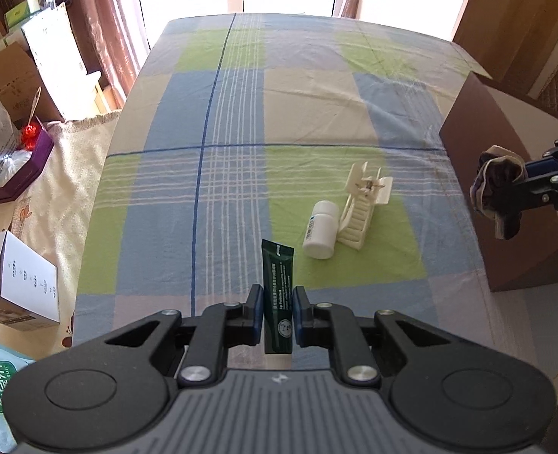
Q: Let me know the depth of the surface at (396,229). I need it in centimetres.
A: 27.2 cm.
Q: What's the z-distance of the surface at (399,263) from the camera (centimetres)?
A: 25.3 cm.
Q: Range to the surface at (247,227) (centimetres)?
A: 26.3 cm.
Q: What's the distance from my viewpoint to the surface at (118,353) (centimetres)?
A: 6.3 cm.
Q: Estimate the camera's range to the surface at (368,140). I need it in centimetres.
A: 33.2 cm.
Q: How far is the surface at (506,264) from me, looking through this camera (centimetres)?
A: 21.8 cm.
Q: What is the Euclidean distance between the surface at (118,353) and the surface at (68,85) (centimetres)?
A: 120.1 cm.
Q: camera to the surface at (68,85) distance pls
I need it in centimetres.
A: 77.4 cm.
